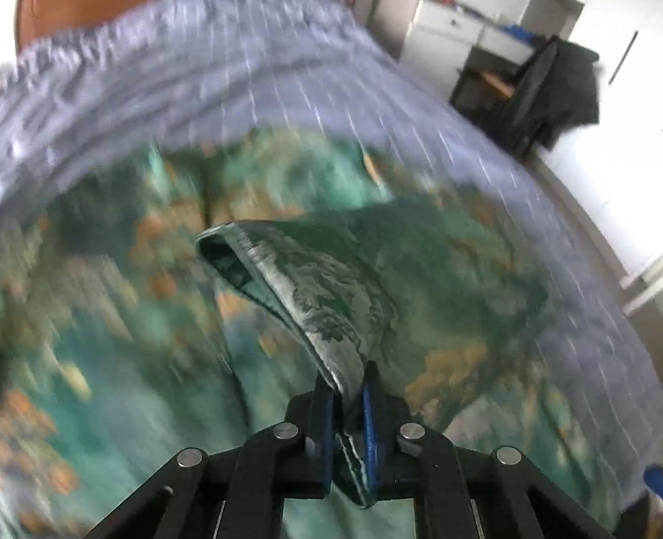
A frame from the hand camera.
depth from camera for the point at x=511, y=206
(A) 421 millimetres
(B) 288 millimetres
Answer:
A
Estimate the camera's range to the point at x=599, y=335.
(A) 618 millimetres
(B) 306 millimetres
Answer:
B
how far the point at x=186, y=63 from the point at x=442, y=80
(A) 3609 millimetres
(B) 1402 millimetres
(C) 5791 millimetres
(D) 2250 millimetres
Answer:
B
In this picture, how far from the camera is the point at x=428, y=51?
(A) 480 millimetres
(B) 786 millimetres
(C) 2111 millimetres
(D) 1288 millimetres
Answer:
D
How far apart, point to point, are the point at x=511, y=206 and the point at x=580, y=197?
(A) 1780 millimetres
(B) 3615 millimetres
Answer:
A
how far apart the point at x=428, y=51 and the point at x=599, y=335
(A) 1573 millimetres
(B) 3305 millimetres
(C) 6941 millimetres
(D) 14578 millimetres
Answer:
A
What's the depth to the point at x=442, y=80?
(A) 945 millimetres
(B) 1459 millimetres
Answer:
B
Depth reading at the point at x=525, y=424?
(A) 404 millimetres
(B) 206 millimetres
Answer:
B
